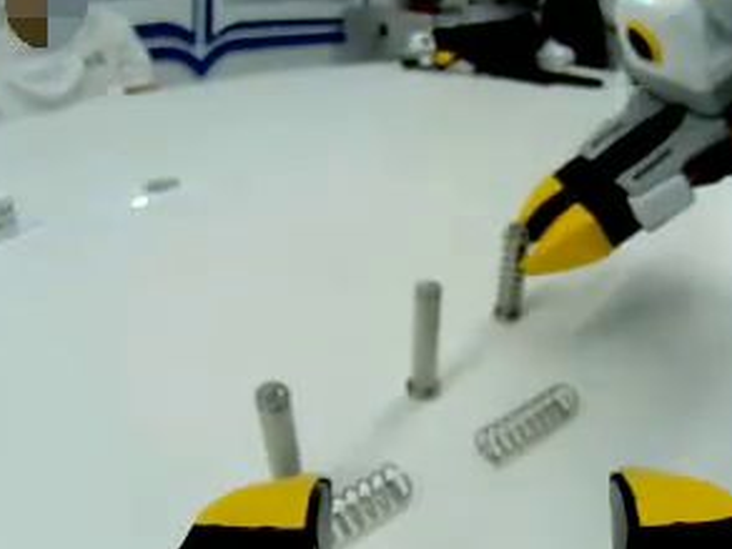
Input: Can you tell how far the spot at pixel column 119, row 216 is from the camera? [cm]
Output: 43.0 cm
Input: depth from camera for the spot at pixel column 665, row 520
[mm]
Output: 76 mm
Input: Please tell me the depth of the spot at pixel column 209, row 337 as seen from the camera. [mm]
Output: 288 mm
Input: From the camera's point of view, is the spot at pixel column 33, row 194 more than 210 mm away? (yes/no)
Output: yes
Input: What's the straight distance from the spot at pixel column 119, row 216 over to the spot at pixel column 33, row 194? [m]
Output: 0.147 m
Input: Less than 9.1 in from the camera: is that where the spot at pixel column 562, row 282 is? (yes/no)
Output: no
